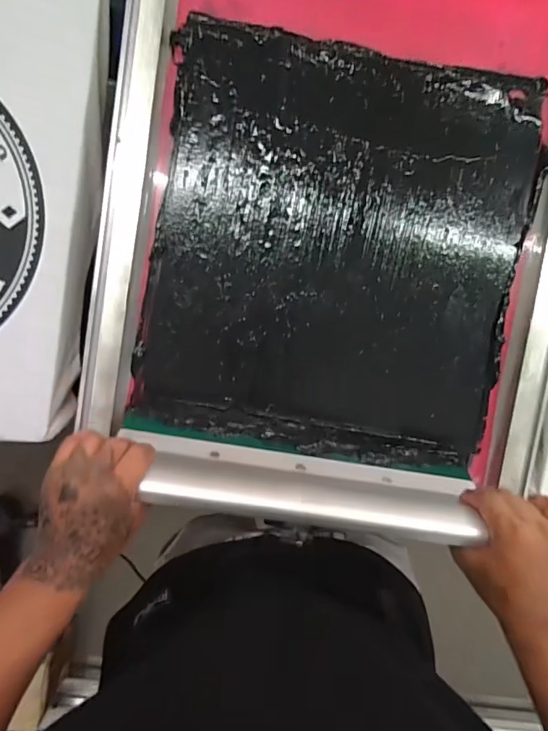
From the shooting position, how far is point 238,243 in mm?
507

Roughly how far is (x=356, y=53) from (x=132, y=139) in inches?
10.46

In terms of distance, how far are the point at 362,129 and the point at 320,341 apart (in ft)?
0.80

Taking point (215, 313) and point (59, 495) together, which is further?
point (215, 313)

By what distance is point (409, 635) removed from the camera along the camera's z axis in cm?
48.4

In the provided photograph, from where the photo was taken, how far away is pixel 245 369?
52.4 centimetres

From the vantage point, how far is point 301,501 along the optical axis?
45.2 cm

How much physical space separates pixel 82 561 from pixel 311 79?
0.53m

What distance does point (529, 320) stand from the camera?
516mm

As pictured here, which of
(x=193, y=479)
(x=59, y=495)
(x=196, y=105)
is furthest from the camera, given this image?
(x=196, y=105)

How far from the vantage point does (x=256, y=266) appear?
511mm

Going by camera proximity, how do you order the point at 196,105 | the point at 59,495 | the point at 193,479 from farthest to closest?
the point at 196,105, the point at 193,479, the point at 59,495

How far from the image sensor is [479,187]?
518mm

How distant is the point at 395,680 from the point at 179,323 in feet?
1.43

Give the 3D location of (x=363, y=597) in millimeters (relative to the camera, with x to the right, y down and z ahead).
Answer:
(102, 264, 507)

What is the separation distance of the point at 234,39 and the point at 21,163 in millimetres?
268

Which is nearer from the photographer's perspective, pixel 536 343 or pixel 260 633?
pixel 260 633

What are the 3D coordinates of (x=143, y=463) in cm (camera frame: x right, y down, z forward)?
(-11.7, 8.8, 39.9)

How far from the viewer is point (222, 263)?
20.08 inches

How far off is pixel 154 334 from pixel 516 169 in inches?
18.23

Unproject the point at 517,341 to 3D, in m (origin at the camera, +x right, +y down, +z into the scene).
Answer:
(0.287, -0.028, 0.524)

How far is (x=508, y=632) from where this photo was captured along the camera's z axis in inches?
15.41

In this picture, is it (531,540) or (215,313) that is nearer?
(531,540)
